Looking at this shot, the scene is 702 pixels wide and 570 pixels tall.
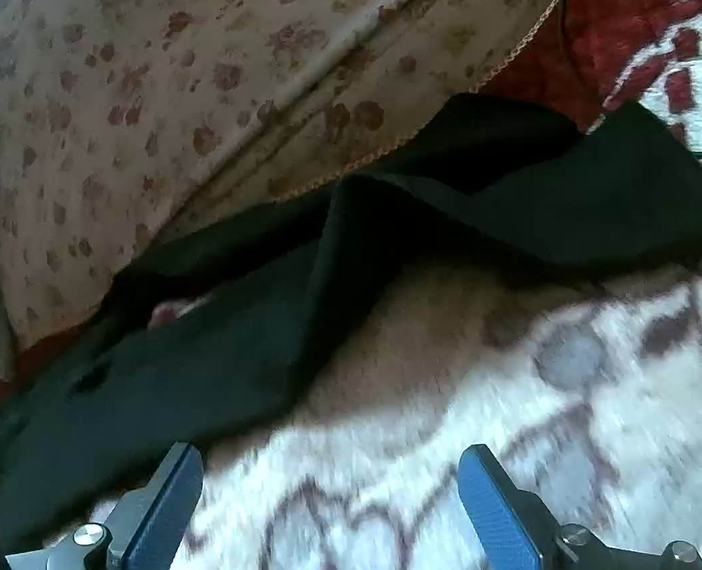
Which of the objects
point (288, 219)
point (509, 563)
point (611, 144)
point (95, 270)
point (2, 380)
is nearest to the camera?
point (509, 563)

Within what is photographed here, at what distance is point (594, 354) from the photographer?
0.410ft

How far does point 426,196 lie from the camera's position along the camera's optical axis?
0.482ft

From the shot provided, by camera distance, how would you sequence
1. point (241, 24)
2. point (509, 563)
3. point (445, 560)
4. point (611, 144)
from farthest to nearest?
point (241, 24) > point (611, 144) > point (445, 560) > point (509, 563)

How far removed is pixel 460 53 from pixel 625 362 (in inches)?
10.43

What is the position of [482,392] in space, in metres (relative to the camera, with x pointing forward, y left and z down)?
(0.136, -0.046, 0.036)

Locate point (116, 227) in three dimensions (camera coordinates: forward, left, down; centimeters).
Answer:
(38.2, 24.2, -6.8)

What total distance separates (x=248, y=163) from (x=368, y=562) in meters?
0.316

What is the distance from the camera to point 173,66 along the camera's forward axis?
1.102 ft

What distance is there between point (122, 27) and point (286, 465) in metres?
0.449

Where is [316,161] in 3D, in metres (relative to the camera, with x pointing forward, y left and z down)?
(0.338, 0.027, -0.104)

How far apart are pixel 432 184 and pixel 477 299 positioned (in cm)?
5.0

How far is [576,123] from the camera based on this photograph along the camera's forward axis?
0.223 m

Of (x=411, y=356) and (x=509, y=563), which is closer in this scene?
(x=509, y=563)

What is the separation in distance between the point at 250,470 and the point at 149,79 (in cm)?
37.9

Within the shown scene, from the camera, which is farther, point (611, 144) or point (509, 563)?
point (611, 144)

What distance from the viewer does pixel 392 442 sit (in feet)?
0.450

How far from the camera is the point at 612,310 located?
13.3 centimetres

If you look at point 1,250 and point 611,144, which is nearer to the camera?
point 611,144

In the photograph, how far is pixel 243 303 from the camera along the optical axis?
0.223 meters

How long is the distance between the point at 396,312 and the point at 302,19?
0.274 meters

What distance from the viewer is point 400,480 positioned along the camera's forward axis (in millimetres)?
126

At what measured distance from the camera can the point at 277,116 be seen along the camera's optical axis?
12.59 inches
